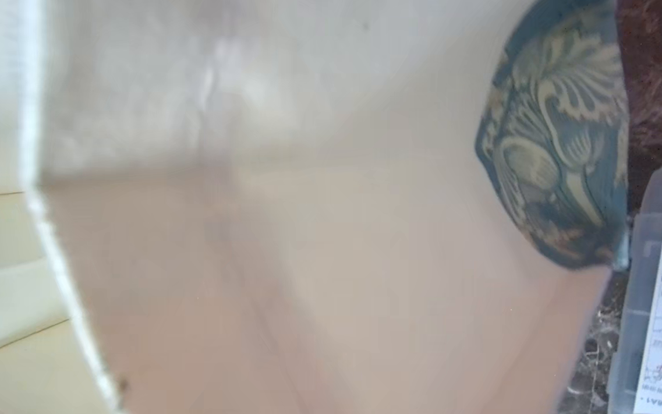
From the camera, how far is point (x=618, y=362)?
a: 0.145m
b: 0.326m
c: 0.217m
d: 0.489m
c: 0.217m
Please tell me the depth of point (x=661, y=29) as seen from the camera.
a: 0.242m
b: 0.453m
a: 0.242m
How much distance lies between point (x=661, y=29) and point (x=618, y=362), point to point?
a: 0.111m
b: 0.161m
b: 0.161m
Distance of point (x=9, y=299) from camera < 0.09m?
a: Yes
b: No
b: No
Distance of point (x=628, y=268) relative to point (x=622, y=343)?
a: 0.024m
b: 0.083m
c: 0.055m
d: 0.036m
d: 0.036m
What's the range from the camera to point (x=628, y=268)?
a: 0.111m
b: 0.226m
b: 0.226m
